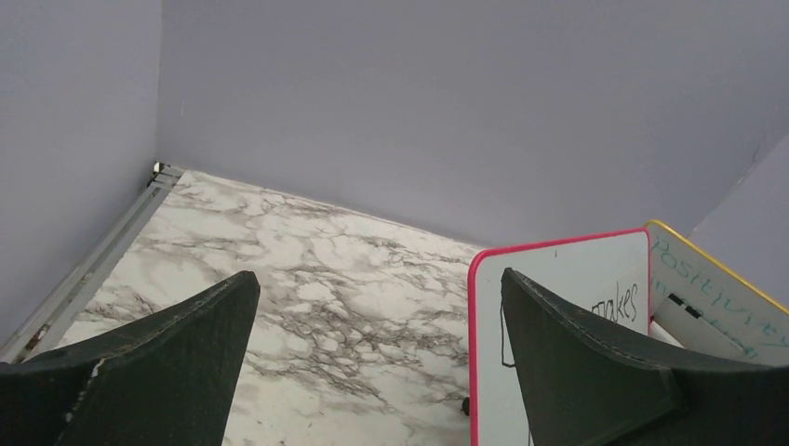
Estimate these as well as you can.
Depth-wise, along the approach, the whiteboard at pixel [590, 268] lies in front of the fingers by 198 millimeters.
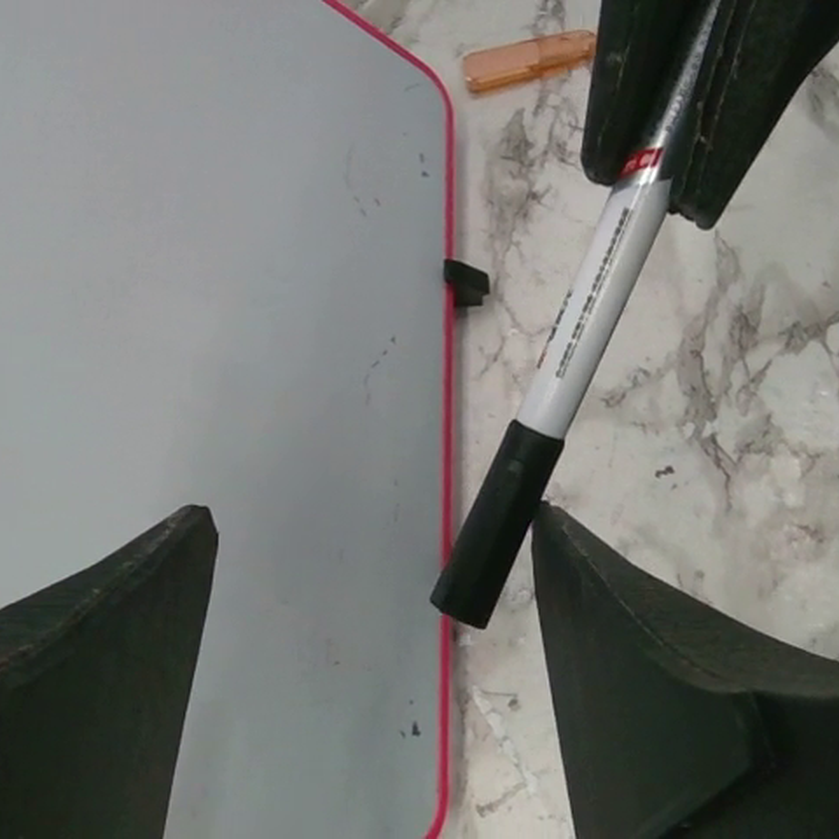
Depth-wise, along the approach, the orange cap lies in front of the fingers by 400 millimeters.
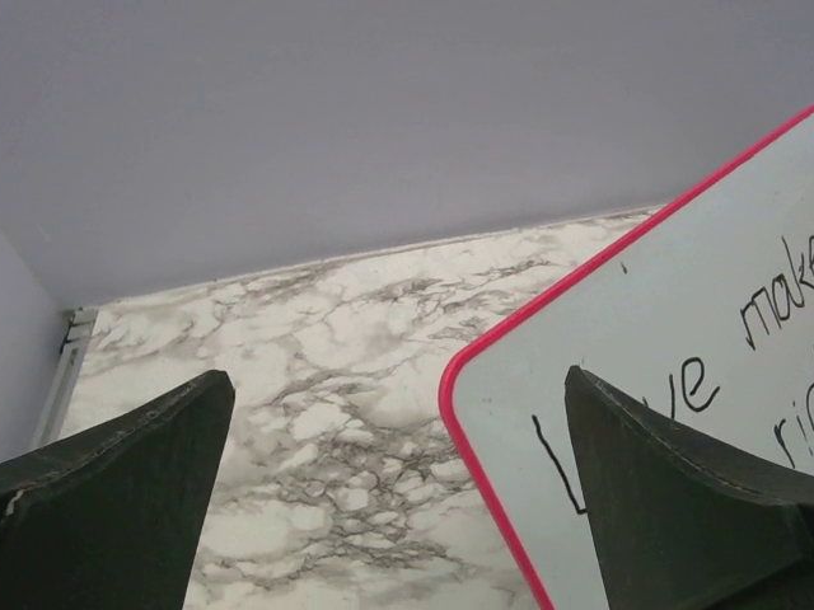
Depth-wise, along the approach, the whiteboard at pixel [641, 320] lies in front of the fingers by 120 millimeters.
